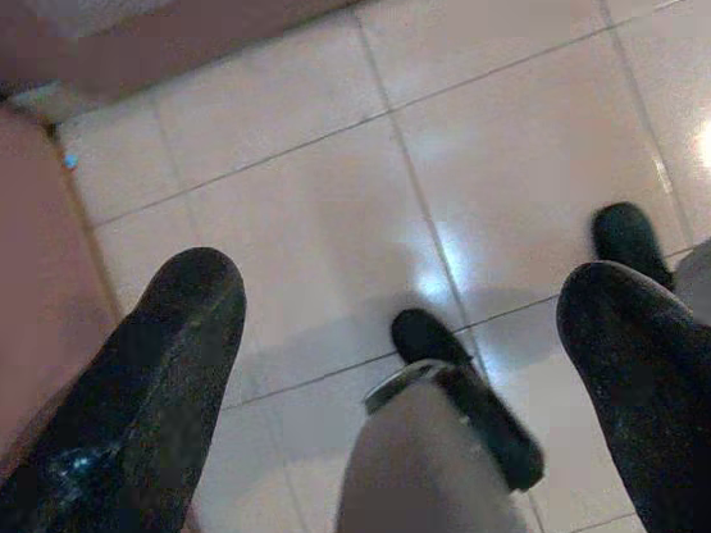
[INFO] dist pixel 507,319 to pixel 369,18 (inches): 16.4
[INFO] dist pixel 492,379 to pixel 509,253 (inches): 6.3
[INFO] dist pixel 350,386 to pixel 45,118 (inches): 20.1
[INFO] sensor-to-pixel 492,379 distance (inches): 25.3
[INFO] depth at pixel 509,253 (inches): 25.1
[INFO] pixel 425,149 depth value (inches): 25.3
